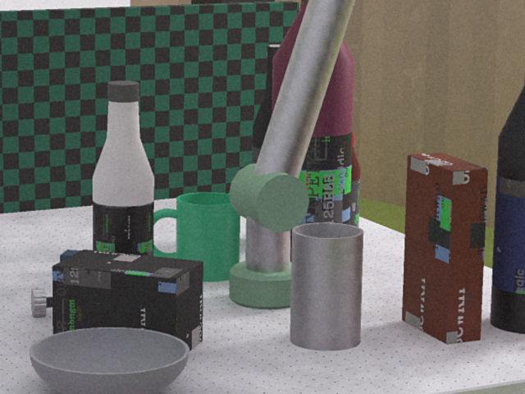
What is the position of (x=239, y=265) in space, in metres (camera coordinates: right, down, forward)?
(-0.024, 0.070, 1.790)

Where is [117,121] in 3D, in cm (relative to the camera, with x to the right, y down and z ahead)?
(-14.0, -7.3, 168.2)

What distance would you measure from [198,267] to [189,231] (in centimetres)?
24.3

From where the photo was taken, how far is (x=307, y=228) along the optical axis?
165.6 centimetres

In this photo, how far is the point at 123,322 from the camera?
1588mm

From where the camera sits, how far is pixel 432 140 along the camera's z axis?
585.3 centimetres

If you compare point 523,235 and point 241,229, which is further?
point 241,229

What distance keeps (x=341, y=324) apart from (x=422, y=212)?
142 millimetres

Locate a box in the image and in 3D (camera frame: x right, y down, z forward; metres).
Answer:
(445, 246), at (0.172, 0.047, 1.637)

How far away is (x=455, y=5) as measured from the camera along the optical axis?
5.700 meters

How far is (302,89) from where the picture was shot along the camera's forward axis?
1.740 m

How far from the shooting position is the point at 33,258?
194.6cm

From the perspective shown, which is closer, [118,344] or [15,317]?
[118,344]

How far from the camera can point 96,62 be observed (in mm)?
2189

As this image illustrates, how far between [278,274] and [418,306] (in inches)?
6.02

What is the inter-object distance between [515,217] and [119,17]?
2.345ft

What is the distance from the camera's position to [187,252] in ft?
6.107

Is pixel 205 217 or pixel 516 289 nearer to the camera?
pixel 516 289
